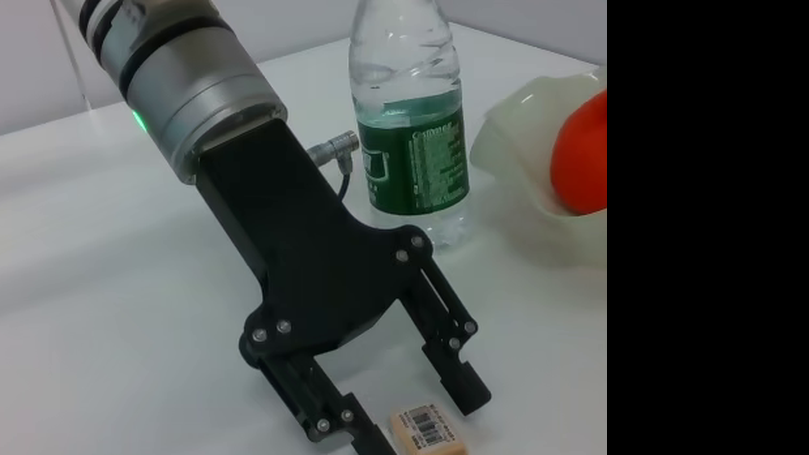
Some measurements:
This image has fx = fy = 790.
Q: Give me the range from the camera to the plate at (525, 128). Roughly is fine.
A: ~49 centimeters
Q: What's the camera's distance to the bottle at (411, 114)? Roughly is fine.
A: ~41 centimeters
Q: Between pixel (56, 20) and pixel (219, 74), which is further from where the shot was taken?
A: pixel (56, 20)
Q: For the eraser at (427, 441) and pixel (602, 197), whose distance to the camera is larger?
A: pixel (602, 197)
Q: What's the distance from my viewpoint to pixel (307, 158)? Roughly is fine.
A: ~31 centimeters
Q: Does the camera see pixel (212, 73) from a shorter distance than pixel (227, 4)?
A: yes
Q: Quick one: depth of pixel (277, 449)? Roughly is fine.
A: ~34 centimeters
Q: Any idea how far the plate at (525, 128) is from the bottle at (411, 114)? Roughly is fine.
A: ~11 centimeters
